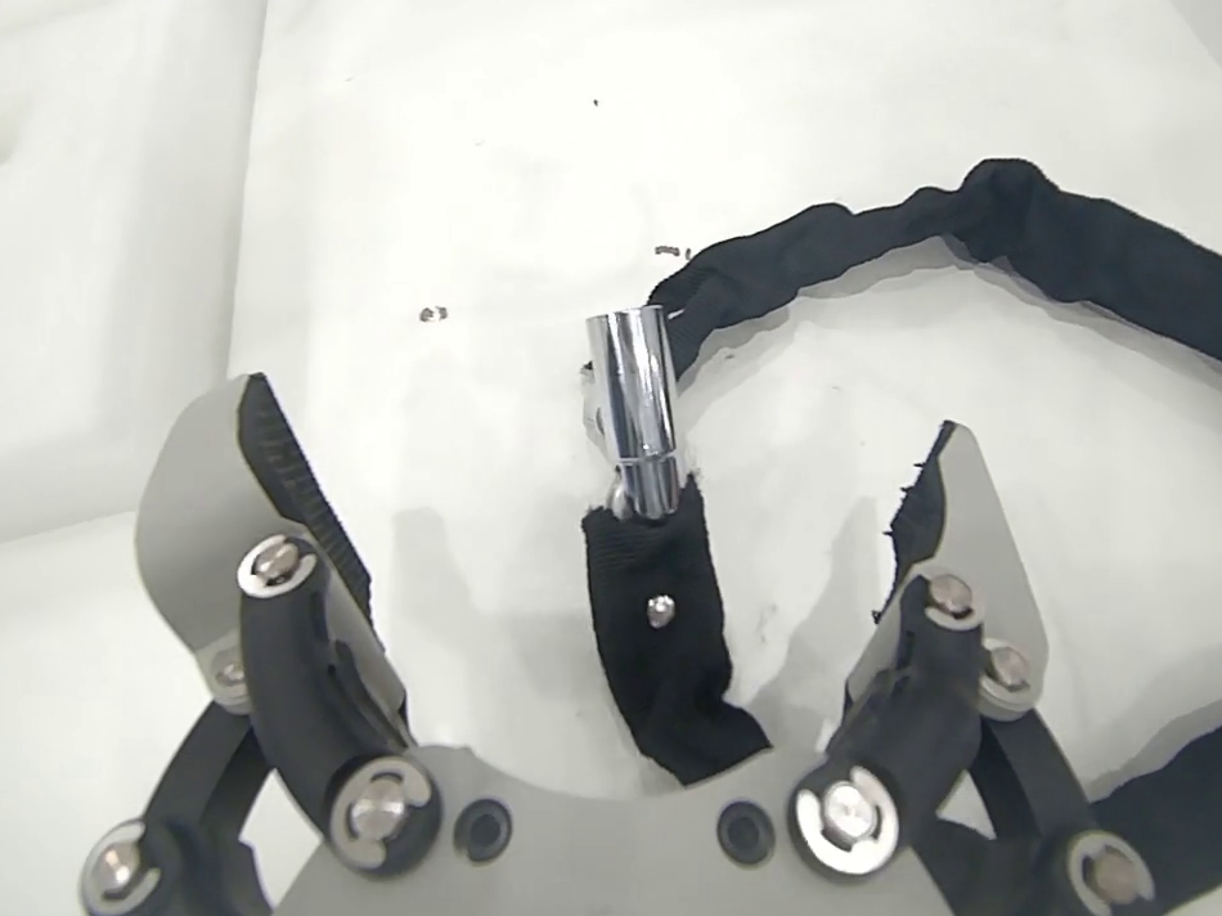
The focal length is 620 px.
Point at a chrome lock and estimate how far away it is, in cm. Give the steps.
Location: (634, 409)
Opposite edges: (624, 310), (649, 520)
Span in the image = sqrt((649 - 624)^2 + (520 - 310)^2) = 211 px
True span: about 4.7 cm
Distance from the camera = focal length * true span / span in the image = 620 * 4.7 / 211 = 13.8 cm
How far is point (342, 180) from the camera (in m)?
0.231
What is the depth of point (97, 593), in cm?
16.8
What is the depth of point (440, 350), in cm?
19.1
